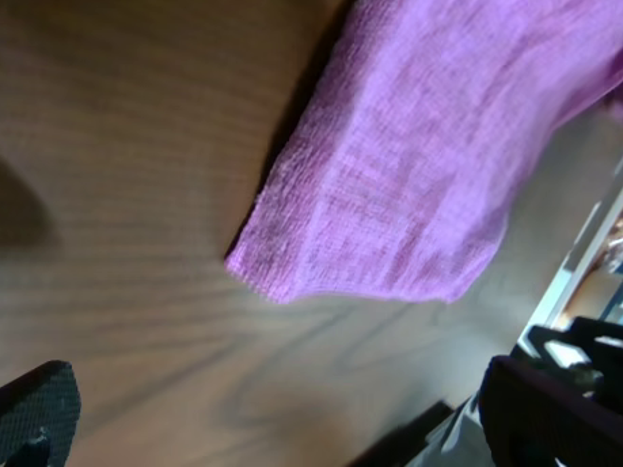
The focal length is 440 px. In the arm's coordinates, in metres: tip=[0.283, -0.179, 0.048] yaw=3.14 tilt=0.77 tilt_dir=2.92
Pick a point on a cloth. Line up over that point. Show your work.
Cloth: at (474, 60)
Where the gripper would land: (129, 251)
Gap right in the picture ~ 0.186 m
Gap up in the picture ~ 0.026 m
Picture right, in the arm's axes = (cos(yaw), sin(yaw)) = (cos(3.14), sin(3.14)) = (-1.000, 0.002)
Picture up, in the arm's axes = (-sin(yaw), cos(yaw)) = (-0.002, -1.000)
Move = gap right * picture right + gap up * picture up = 0.186 * (-1.000, 0.002) + 0.026 * (-0.002, -1.000) = (-0.186, -0.026) m
Target = tip + move = (0.283, -0.179) + (-0.186, -0.026) = (0.097, -0.205) m
Distance to move = sqrt((-0.186)**2 + (-0.026)**2) = 0.188 m
Lined up already (within 0.02 m)? 0.188 >= 0.02, so no
